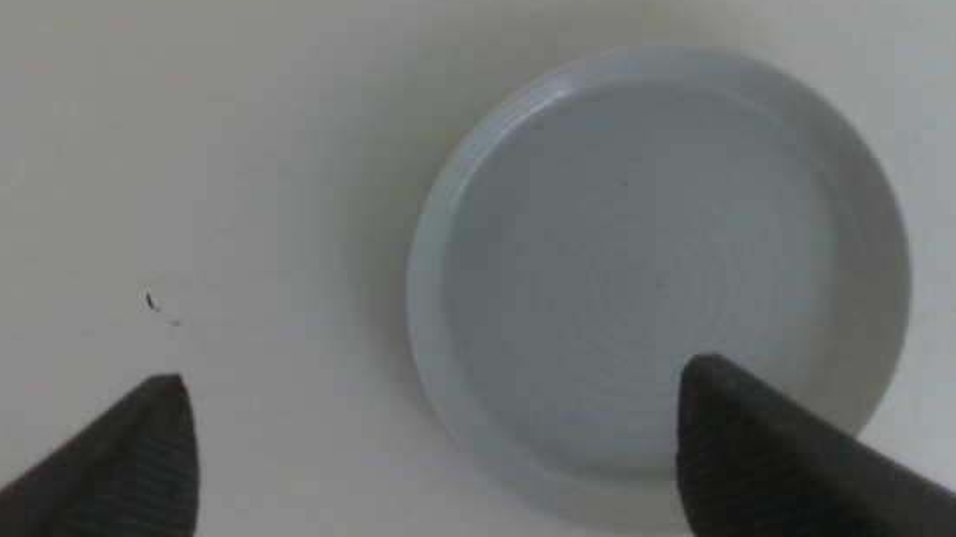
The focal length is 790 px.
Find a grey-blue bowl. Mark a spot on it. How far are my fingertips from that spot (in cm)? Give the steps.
Where the fingertips would meet: pixel (451, 415), depth ≈ 11.9 cm
Grey-blue bowl: pixel (658, 285), depth ≈ 28.5 cm
Ahead = object depth - fingertip depth = 28.5 - 11.9 = 16.6 cm
Right of the fingertips ≈ 8.0 cm
Down from the fingertips ≈ -0.7 cm
Distance = sqrt(ahead^2 + right^2 + down^2) = sqrt(16.6^2 + 8.0^2 + (-0.7)^2) = 18.4 cm
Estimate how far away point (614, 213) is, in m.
0.287
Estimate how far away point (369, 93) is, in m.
0.302
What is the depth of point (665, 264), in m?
0.285
